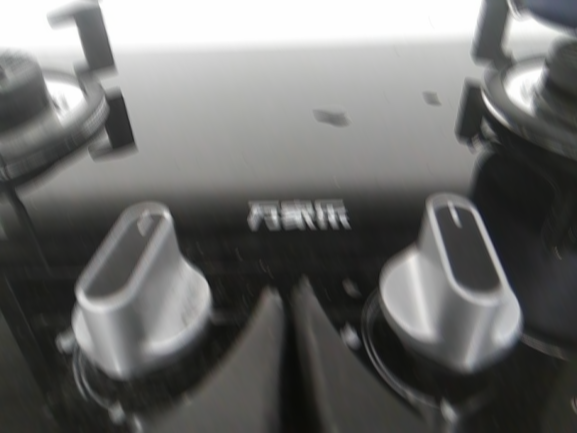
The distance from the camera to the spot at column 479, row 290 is 11.9 centimeters.
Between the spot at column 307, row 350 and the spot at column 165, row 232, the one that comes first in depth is the spot at column 307, row 350.
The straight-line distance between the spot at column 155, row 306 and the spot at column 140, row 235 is 2.2 centimeters.
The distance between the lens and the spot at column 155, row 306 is 13.2 centimeters.
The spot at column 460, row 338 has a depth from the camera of 12.6 centimeters.
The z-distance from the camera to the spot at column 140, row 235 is 13.9 centimeters.
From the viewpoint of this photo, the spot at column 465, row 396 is 13.8 centimeters away.
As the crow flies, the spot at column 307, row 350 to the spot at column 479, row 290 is 5.9 centimeters.
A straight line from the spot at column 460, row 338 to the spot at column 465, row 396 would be 2.5 centimeters long.
